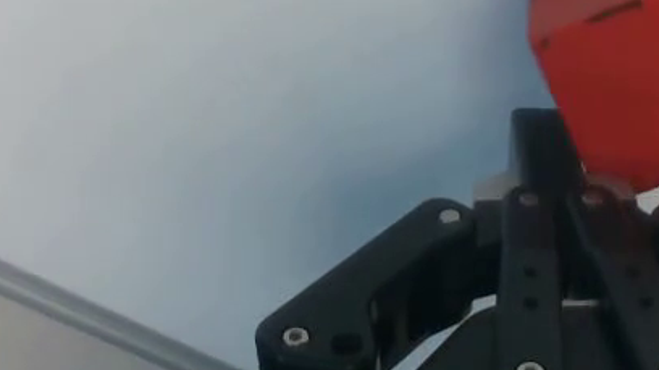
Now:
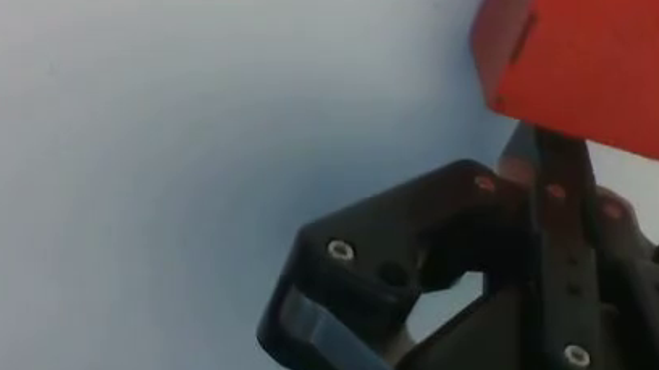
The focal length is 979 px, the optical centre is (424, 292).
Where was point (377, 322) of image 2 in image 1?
moved
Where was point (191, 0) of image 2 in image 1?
out of view
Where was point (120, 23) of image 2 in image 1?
out of view
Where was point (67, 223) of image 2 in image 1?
out of view
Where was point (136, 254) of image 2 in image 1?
out of view
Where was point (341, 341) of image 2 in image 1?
moved
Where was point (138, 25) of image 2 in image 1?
out of view
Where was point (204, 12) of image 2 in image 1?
out of view
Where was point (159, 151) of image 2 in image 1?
out of view
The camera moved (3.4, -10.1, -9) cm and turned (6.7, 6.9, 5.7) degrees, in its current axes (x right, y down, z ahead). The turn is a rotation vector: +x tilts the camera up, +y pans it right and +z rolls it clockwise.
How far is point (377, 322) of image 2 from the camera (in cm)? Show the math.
Match in image 1: it moved, so can't triangulate
Estimated depth ~ 16.3 cm
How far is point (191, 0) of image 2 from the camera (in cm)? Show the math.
Match in image 1: out of view, so can't triangulate
Estimated depth ~ 26.8 cm
